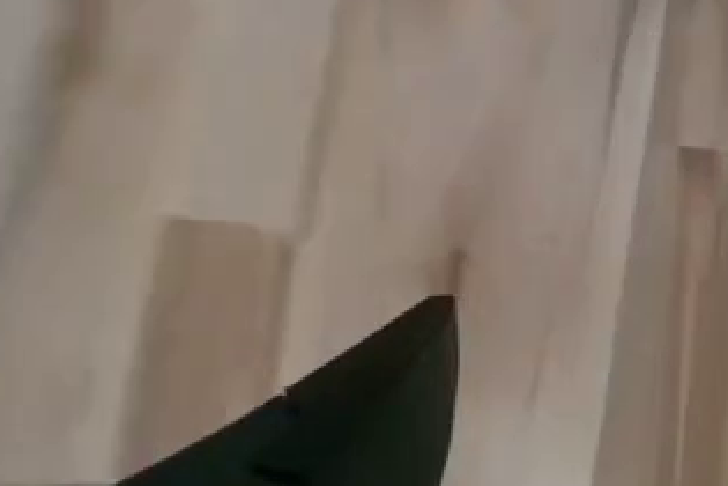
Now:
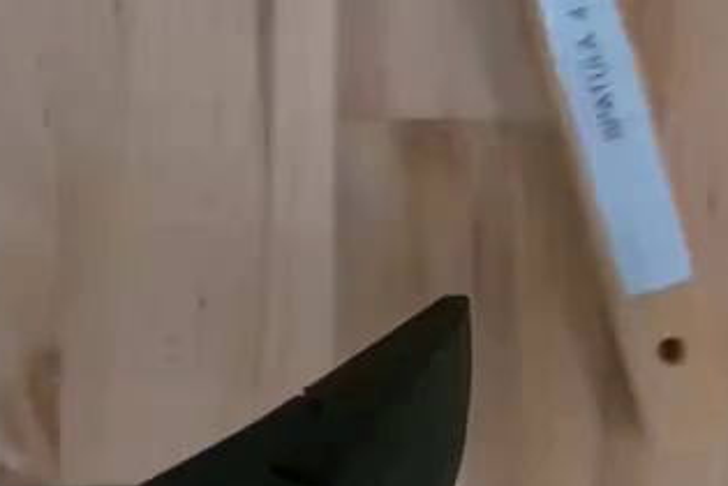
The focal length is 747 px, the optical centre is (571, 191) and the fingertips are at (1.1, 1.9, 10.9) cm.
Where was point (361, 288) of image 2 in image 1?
[645, 245]
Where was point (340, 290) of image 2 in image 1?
[633, 241]
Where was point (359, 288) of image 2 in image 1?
[644, 244]
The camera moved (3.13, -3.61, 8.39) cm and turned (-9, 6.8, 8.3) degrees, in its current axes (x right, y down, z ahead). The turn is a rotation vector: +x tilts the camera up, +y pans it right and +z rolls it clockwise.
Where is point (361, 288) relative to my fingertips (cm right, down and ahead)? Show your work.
Match in image 1: (645, 245)
Lens distortion: small
Corrected for the turn = (645, 245) rotated by (9, -6.8, -8.3) degrees = (555, 123)
Parallax in x = 555 - 361 = 194 px
Pixels from centre = 555 - 571 = -16 px
Depth = (focal length · move right - pixels from centre · move ahead) / parallax = (747 · 3.13 - (-16) · 8.39) / 194 = (2338.11 - (-134.24)) / 194 = 2472.35 / 194 = 12.7 cm
Right of the camera = (x - centre x) · depth / focal length = (361 - 571) · 12.7 / 747 = -3.6 cm
Down from the camera = (y - centre y) · depth / focal length = (288 - 191) · 12.7 / 747 = 1.6 cm
Offset = (right, down, depth) - fingertips = (-3.6, 1.6, 12.7) - (1.1, 1.9, 10.9) = (-4.7, -0.3, 1.8) cm
Between the fingers? no
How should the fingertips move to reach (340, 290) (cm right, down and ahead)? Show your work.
Match in image 1: (633, 241)
Lens distortion: small
Corrected for the turn = (633, 241) rotated by (9, -6.8, -8.3) degrees = (542, 121)
Parallax in x = 542 - 340 = 202 px
Pixels from centre = 542 - 571 = -29 px
Depth = (focal length · move right - pixels from centre · move ahead) / parallax = (747 · 3.13 - (-29) · 8.39) / 202 = (2338.11 - (-243.31)) / 202 = 2581.42 / 202 = 12.8 cm
Right of the camera = (x - centre x) · depth / focal length = (340 - 571) · 12.8 / 747 = -4.0 cm
Down from the camera = (y - centre y) · depth / focal length = (290 - 191) · 12.8 / 747 = 1.7 cm
Offset = (right, down, depth) - fingertips = (-4.0, 1.7, 12.8) - (1.1, 1.9, 10.9) = (-5.1, -0.2, 1.9) cm
Between the fingers? no
